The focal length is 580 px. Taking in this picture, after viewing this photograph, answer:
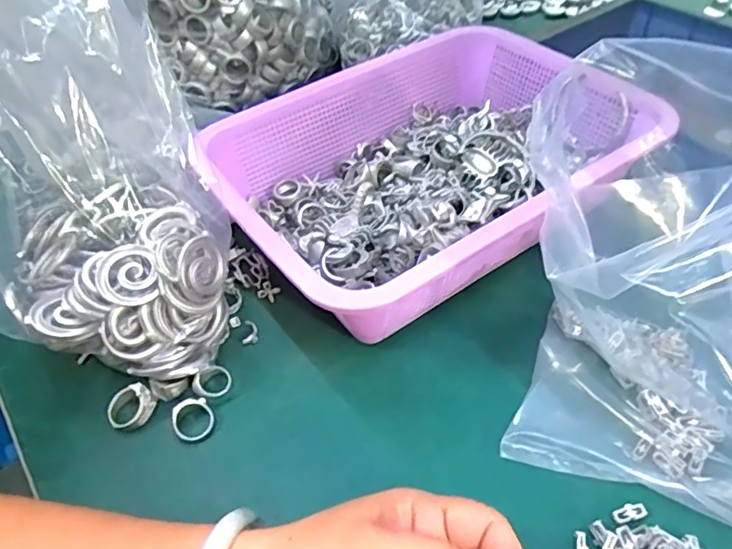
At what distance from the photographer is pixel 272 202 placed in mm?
447

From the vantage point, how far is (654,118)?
41.1 cm

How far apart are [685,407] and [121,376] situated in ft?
1.116

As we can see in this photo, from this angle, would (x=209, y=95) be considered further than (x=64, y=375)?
Yes

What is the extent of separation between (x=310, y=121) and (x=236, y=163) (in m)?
0.072

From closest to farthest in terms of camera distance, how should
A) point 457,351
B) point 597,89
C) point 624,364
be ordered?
point 624,364, point 457,351, point 597,89

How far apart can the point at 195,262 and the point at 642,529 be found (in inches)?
11.02

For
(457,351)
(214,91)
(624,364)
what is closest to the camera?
(624,364)

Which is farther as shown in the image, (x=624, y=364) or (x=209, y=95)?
(x=209, y=95)

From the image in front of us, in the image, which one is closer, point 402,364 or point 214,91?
point 402,364

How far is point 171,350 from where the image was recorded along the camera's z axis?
1.148ft

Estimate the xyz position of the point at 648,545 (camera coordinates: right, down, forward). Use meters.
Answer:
(0.137, 0.132, 0.278)

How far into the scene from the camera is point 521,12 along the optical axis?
2.320 feet

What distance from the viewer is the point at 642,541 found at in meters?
0.280

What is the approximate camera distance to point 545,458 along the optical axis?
12.45 inches

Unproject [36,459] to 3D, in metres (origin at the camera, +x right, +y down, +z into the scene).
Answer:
(-0.195, 0.110, 0.343)

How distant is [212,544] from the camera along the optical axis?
0.234 meters

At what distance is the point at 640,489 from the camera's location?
30.3 centimetres

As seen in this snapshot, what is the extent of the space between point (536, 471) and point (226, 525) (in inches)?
6.62

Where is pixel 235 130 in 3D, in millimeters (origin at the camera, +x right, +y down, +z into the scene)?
(-97, -107, 431)

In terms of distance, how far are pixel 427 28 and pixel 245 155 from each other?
226 mm

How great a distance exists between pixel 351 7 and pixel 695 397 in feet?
1.473

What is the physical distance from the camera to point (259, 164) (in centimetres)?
45.5
